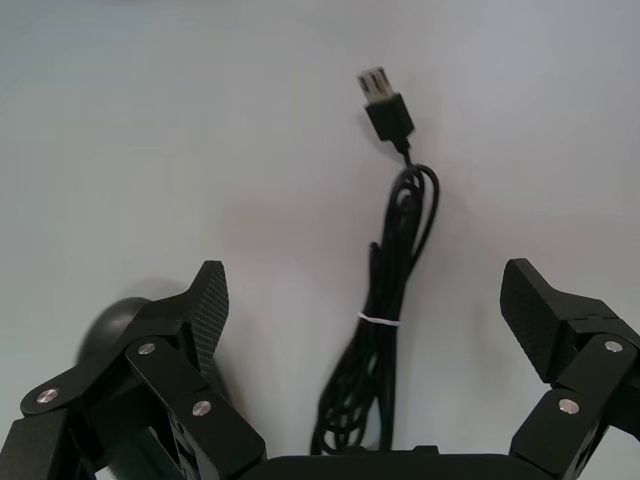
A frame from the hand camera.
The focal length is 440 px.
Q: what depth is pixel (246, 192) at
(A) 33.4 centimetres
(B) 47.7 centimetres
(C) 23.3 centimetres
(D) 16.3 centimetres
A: (C)
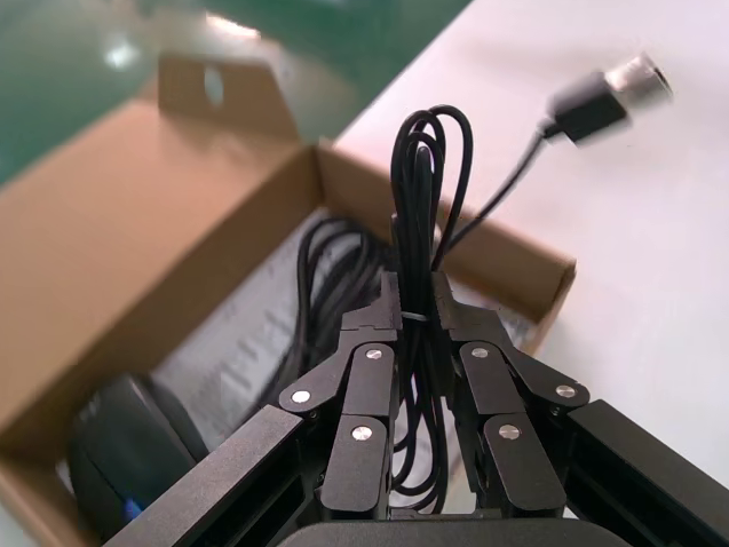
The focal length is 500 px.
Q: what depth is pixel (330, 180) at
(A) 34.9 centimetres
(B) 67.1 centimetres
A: (A)
